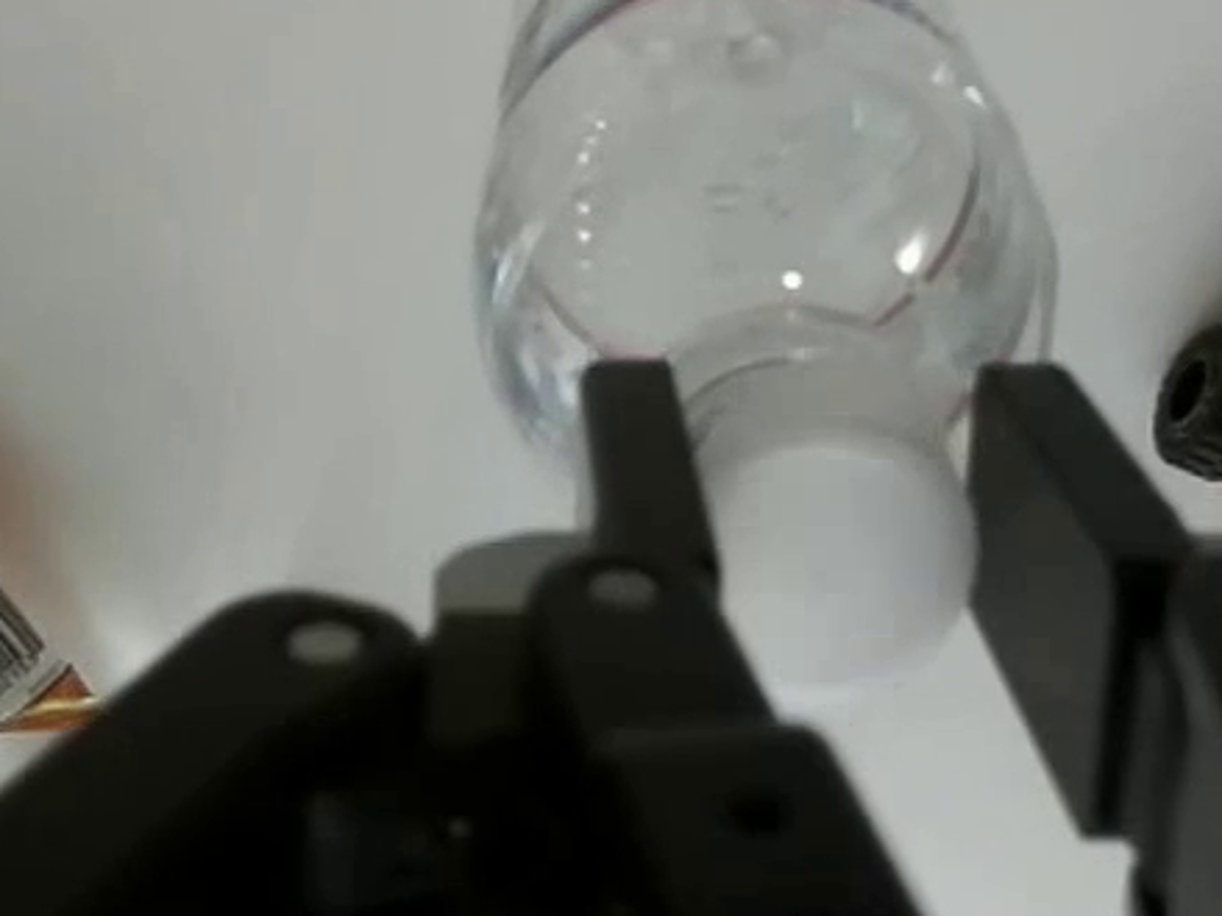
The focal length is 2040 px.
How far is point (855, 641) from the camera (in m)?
0.171
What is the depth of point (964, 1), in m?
0.350
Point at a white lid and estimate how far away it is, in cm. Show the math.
Position in the image: (839, 499)
Edge pixels: (822, 420), (869, 677)
Span in the image = sqrt((869 - 822)**2 + (677 - 420)**2) = 261 px
Actual span ~ 2.3 cm
Distance = focal length * actual span / span in the image = 2040 * 2.3 / 261 = 18.0 cm
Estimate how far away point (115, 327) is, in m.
0.386
